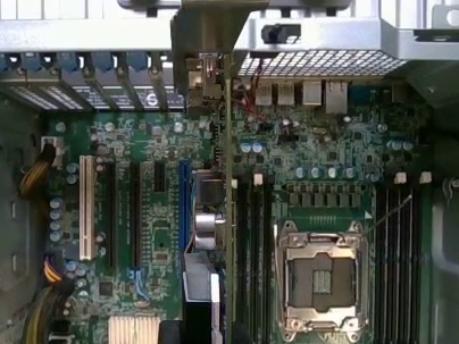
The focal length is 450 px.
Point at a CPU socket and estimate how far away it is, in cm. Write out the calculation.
Position in the image: (323, 283)
Opposite edges: (322, 233), (322, 330)
Span in pixels = 330 - 233 = 97 px
Real span ≈ 8.2 cm
Depth = focal length * real span / span in pixels = 450 * 8.2 / 97 = 38.0 cm
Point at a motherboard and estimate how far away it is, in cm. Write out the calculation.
Position in the image: (318, 167)
Opposite edges: (47, 238), (427, 238)
Span in pixels = 427 - 47 = 380 px
Real span ≈ 31.6 cm
Depth = focal length * real span / span in pixels = 450 * 31.6 / 380 = 37.4 cm
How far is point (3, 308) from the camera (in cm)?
30.9
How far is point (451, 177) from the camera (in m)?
0.348
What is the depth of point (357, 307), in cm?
37.2
